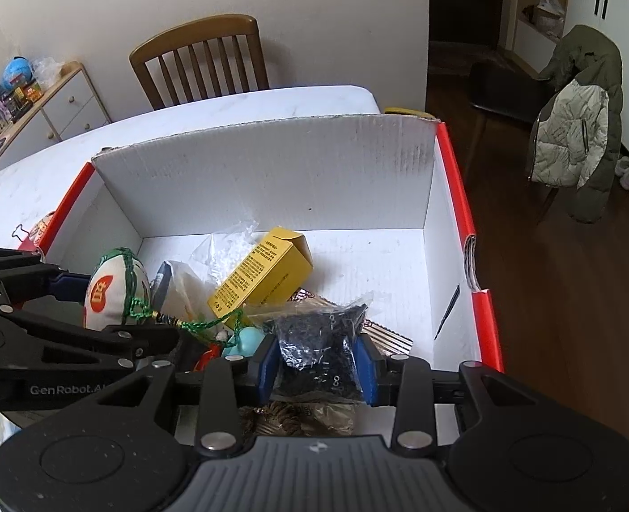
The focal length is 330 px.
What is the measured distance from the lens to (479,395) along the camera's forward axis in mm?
69

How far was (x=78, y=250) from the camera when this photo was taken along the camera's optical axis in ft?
0.72

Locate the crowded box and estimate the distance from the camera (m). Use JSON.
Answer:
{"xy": [276, 169], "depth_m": 0.237}

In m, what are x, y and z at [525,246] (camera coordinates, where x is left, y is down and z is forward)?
(-0.810, -0.041, 1.105)

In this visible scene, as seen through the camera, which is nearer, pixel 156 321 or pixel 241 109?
pixel 156 321

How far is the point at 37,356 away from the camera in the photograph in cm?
8.7

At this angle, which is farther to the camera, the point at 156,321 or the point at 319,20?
the point at 319,20

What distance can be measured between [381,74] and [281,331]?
1.18 m

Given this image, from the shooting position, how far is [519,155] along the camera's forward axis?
4.575 ft

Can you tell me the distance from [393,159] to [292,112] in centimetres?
23.9

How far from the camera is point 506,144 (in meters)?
1.45

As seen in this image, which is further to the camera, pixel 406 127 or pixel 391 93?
pixel 391 93

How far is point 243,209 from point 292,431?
178mm

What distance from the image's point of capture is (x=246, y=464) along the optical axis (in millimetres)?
49

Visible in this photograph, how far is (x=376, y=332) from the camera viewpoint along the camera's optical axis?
0.623 ft

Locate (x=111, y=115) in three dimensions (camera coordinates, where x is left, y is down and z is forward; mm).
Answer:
(856, -596, 1134)

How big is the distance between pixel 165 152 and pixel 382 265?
0.19 meters

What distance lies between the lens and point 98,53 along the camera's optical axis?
89.2 centimetres
